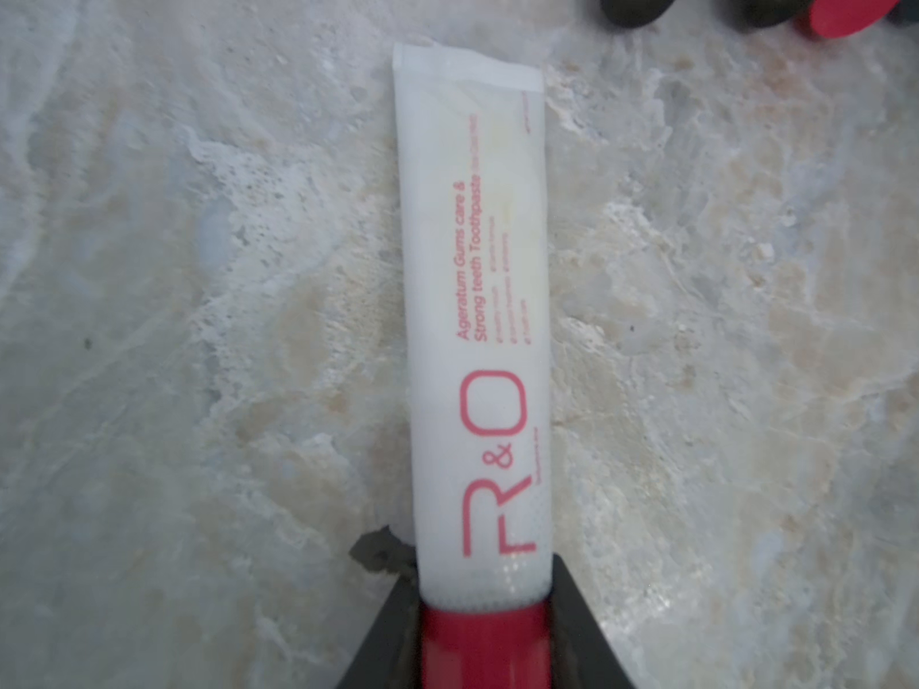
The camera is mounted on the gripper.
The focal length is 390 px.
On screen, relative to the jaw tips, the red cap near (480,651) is lower.
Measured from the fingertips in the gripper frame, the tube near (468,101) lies 1cm to the left, 10cm up and 6cm forward.
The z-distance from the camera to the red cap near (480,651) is 7cm.
